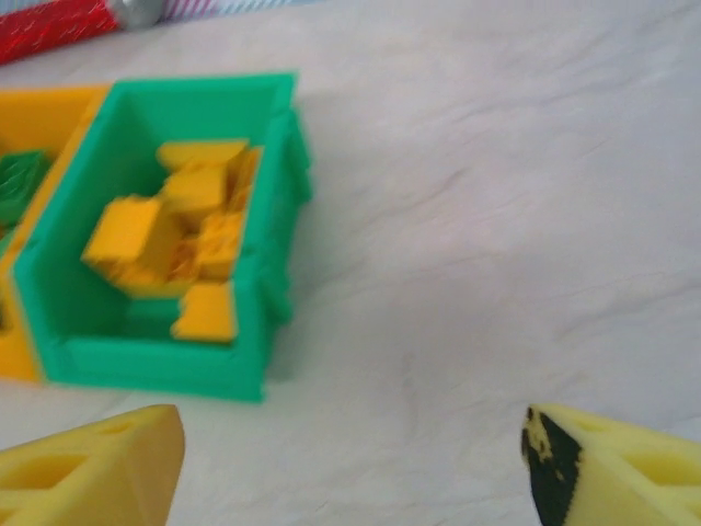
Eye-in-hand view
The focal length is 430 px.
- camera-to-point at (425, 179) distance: 29.9cm
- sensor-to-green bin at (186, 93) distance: 26.7cm
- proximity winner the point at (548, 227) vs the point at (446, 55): The point at (548, 227)
